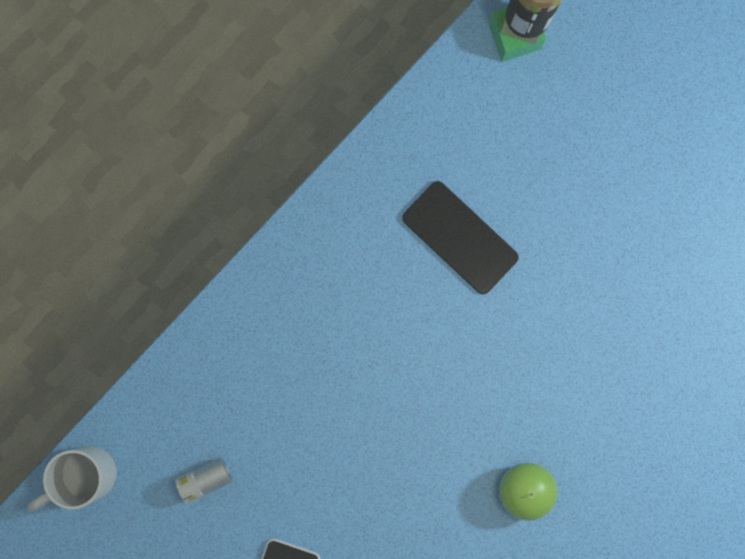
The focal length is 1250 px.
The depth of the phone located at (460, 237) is 153 centimeters.
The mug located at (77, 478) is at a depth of 152 centimeters.
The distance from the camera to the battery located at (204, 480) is 149 centimeters.
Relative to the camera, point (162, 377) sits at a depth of 153 centimeters.
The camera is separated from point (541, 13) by 135 centimeters.
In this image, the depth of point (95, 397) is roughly 218 centimeters.
